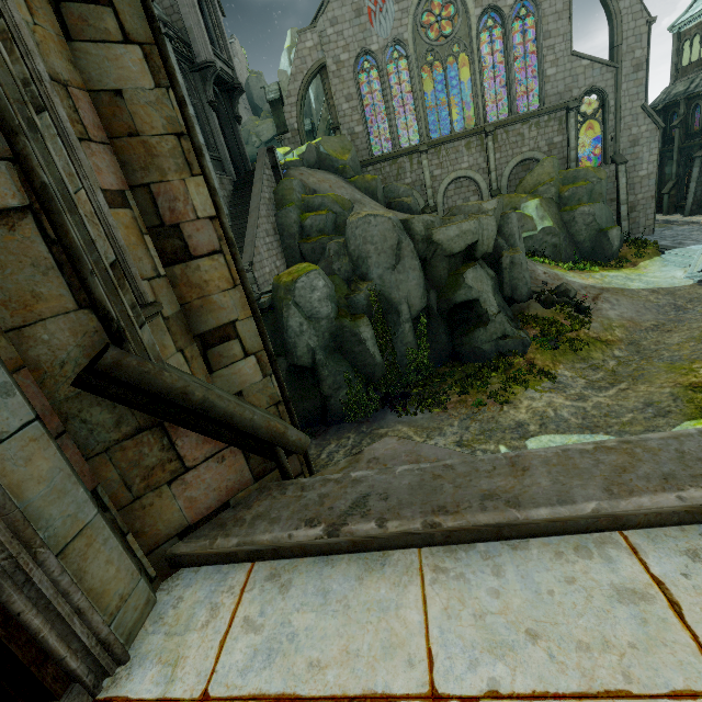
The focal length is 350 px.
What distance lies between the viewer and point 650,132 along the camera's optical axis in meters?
25.5

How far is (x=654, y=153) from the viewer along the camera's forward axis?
85.3 feet

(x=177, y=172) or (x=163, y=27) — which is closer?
(x=177, y=172)

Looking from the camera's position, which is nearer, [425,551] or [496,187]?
[425,551]

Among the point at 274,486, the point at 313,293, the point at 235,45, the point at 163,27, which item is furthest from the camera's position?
the point at 235,45

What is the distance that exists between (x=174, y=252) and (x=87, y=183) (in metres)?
1.08

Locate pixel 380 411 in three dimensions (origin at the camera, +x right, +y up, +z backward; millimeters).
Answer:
(1319, -2763, -15930)

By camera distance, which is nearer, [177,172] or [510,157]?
[177,172]

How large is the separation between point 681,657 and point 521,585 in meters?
0.71

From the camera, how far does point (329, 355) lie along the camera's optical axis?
15.1m

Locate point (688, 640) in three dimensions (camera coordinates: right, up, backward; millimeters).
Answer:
(1655, -1418, -1723)

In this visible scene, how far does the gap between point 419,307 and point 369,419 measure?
19.1 ft

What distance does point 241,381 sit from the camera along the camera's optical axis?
4.96 metres

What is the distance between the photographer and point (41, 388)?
2.17 meters

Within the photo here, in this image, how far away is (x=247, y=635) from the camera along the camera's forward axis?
7.38 feet

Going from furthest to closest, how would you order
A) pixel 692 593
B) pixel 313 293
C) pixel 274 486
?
pixel 313 293, pixel 274 486, pixel 692 593

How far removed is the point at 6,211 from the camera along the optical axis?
1976mm

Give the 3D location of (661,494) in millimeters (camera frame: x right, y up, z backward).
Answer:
(1952, -898, -2203)

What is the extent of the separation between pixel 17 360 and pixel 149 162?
2877mm

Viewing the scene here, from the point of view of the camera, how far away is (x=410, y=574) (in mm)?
2361

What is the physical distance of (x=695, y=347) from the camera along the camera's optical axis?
14367mm

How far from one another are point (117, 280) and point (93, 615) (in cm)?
212

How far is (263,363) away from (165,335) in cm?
146
